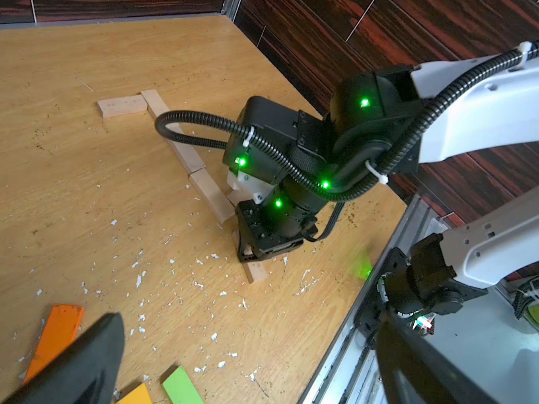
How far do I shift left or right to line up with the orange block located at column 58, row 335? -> left 18.6 cm
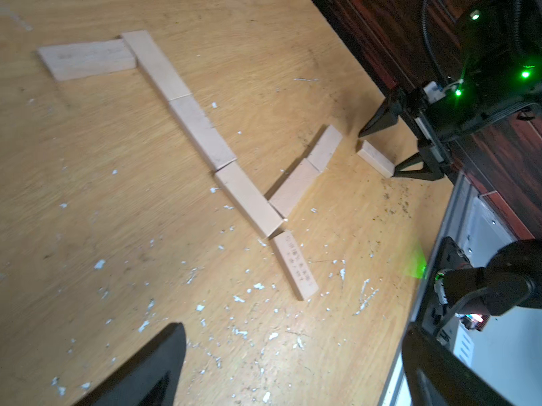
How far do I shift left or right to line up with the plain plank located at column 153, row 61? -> left 15.5 cm
